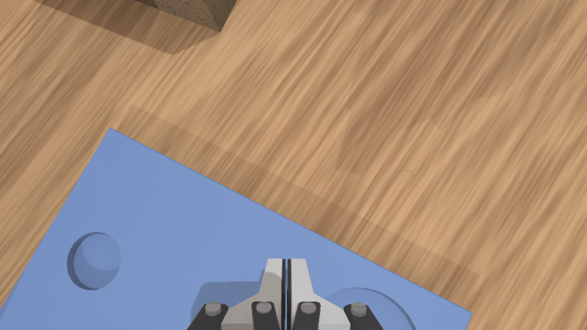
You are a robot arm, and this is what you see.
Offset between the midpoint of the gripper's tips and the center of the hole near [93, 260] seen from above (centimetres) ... 10
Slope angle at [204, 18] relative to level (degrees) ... 90
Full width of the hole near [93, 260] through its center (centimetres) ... 3
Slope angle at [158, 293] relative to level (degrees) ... 0
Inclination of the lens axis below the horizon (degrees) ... 78
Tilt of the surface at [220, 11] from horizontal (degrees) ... 90
